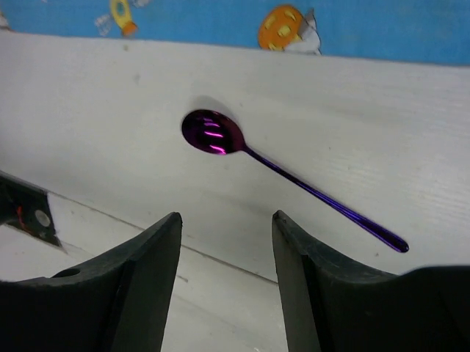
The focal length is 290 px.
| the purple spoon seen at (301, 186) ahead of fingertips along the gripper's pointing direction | 2.8 in |
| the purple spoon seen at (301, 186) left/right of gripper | right |
